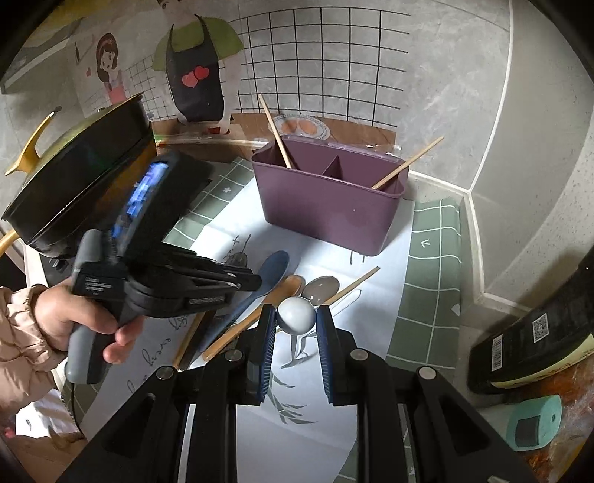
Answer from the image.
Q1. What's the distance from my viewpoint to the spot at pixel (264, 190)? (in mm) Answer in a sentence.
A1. The distance from the camera to the spot at pixel (264, 190) is 288 millimetres.

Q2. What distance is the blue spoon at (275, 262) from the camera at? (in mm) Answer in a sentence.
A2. The camera sees the blue spoon at (275, 262) at a depth of 278 millimetres.

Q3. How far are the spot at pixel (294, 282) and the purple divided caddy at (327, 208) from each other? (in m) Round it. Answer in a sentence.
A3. Between the spot at pixel (294, 282) and the purple divided caddy at (327, 208), the distance is 0.09 metres.

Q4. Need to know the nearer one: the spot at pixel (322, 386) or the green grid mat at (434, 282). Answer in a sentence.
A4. Of the two, the spot at pixel (322, 386) and the green grid mat at (434, 282), the one nearest the camera is the spot at pixel (322, 386).

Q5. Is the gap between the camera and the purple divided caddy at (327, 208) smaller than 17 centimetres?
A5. no

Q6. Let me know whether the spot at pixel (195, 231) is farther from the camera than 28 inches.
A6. no

